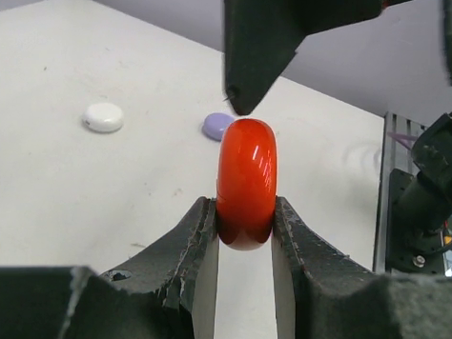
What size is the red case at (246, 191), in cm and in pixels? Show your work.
Physical size: about 4.6 cm
Edge pixels: (244, 250), (249, 118)
Size in pixels = sqrt((249 - 244)^2 + (250 - 118)^2) = 132 px
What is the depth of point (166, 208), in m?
0.408
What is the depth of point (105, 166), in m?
0.432
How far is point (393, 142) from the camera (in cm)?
65.7
